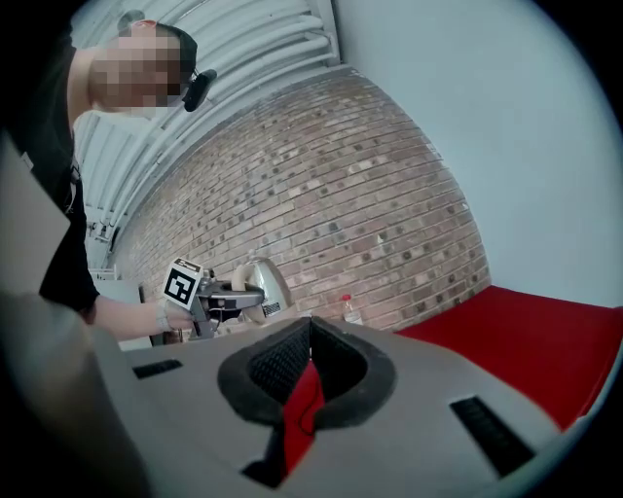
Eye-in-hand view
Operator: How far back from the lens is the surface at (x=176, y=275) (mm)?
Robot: 197
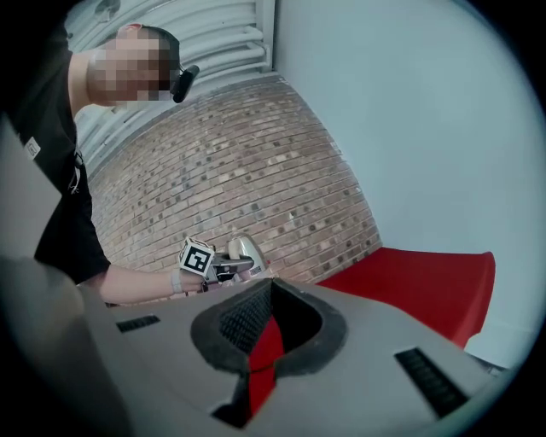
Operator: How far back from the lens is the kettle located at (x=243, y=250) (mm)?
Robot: 435
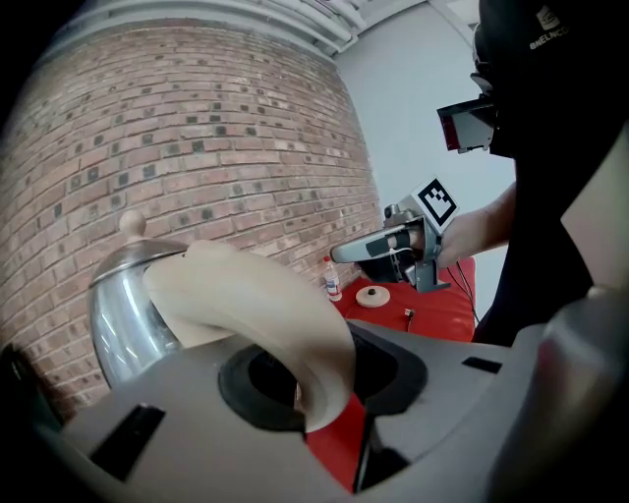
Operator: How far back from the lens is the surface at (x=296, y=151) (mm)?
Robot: 596
